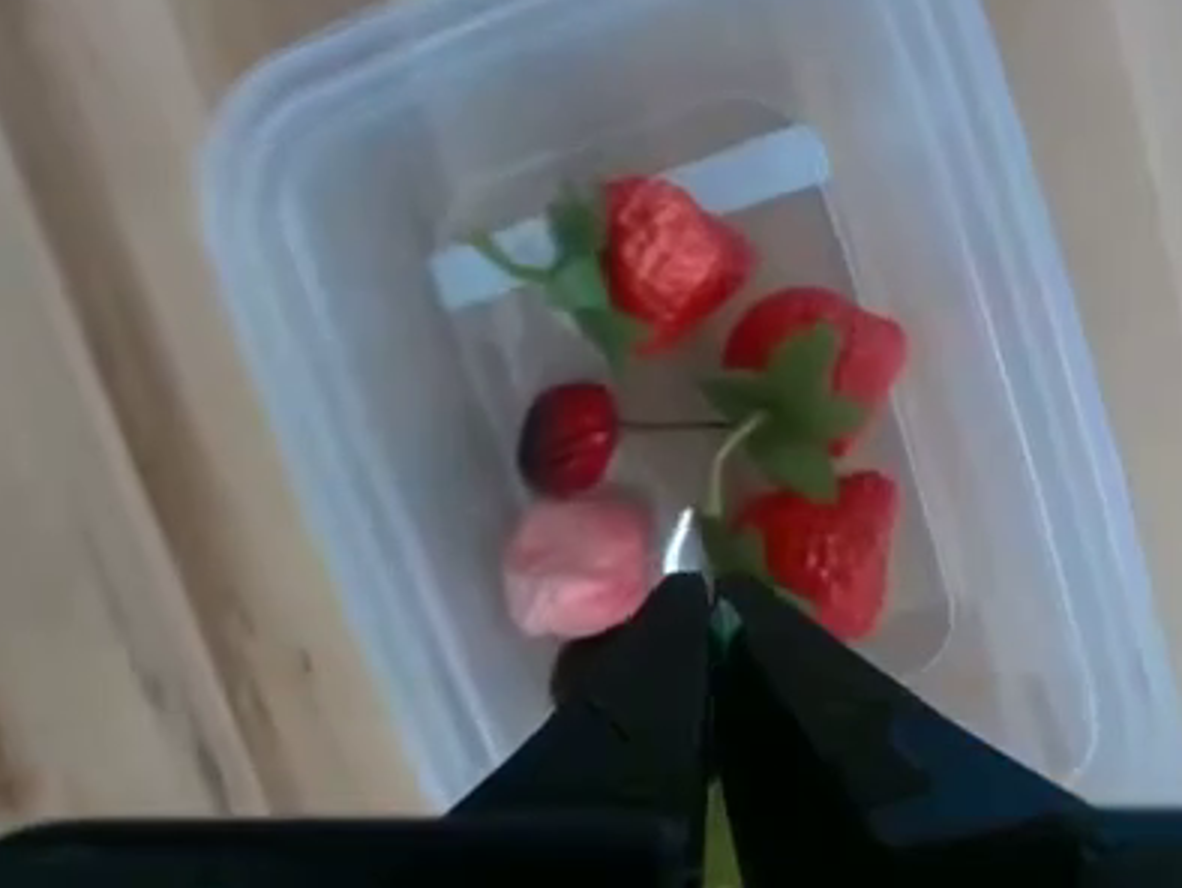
Moving the container at (748, 37) over to the red berry at (568, 433) requires a horizontal shift in the frame to the left.
Since the stem at (757, 418) won't move, the red berry at (568, 433) must go to the right in the image to meet it.
The vertical direction in the picture that takes the red berry at (568, 433) to the container at (748, 37) is up.
In image terms, the vertical direction the container at (748, 37) must move to reach the stem at (757, 418) is down.
